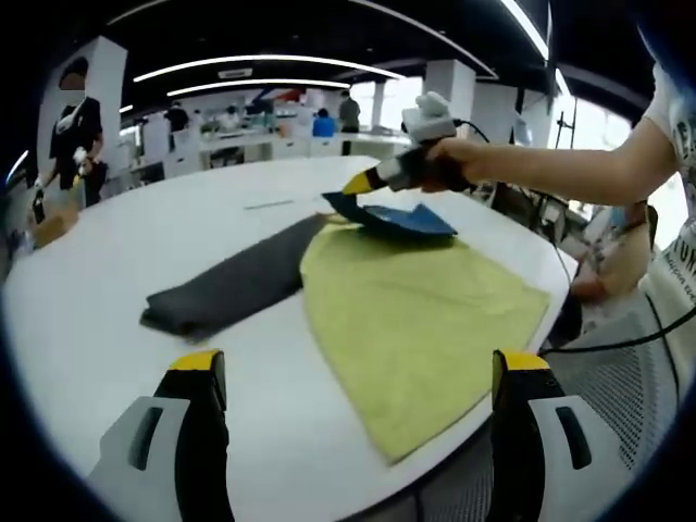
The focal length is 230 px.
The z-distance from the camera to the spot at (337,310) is 10.4 inches.
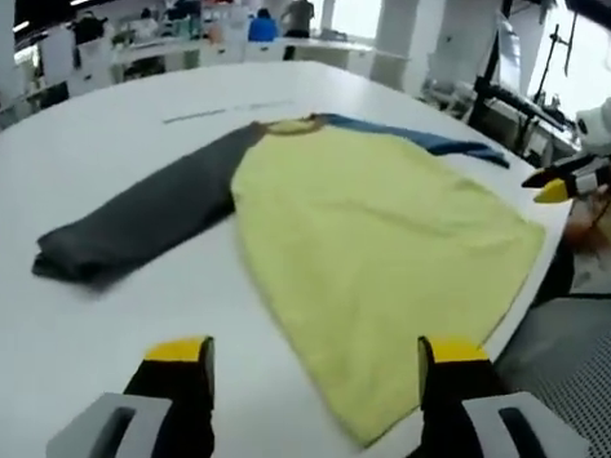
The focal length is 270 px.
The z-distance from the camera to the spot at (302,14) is 146.2 inches.
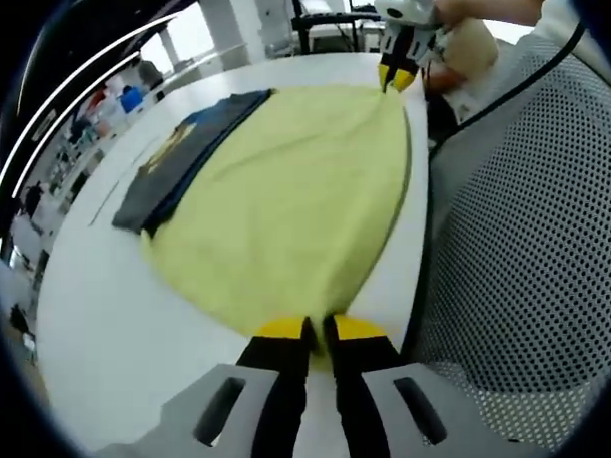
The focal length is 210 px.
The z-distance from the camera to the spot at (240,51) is 102.8 inches.
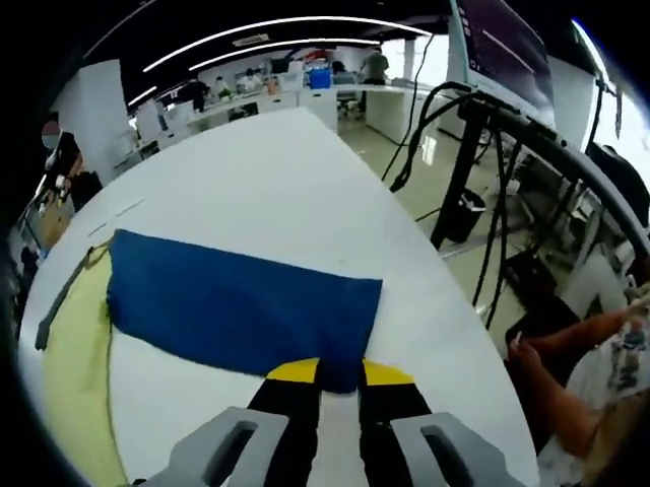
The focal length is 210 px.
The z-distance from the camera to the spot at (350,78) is 106.2 inches.
